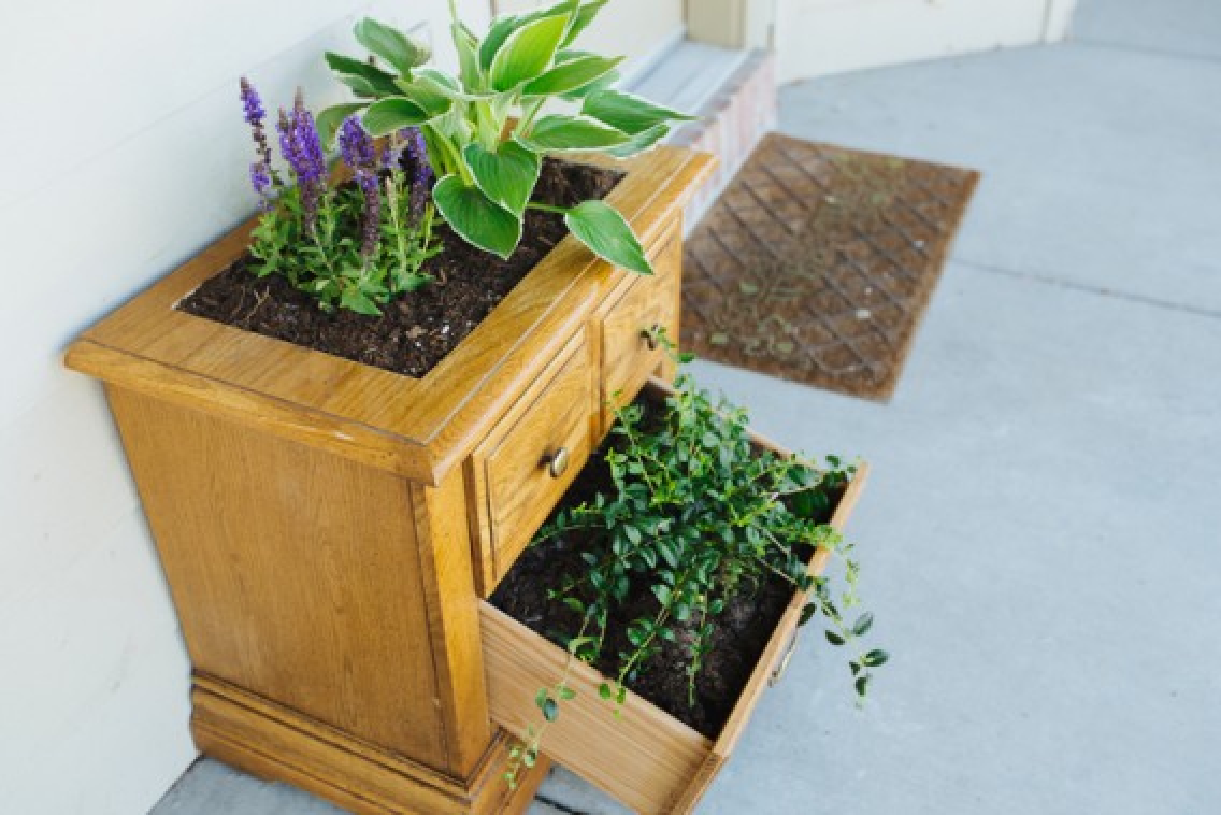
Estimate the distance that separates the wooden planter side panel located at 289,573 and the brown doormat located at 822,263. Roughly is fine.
1.3 m
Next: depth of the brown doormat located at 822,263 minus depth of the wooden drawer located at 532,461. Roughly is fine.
1.0 m
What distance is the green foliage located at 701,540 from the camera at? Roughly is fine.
1.9 m
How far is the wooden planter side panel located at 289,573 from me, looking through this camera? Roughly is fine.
1.8 m
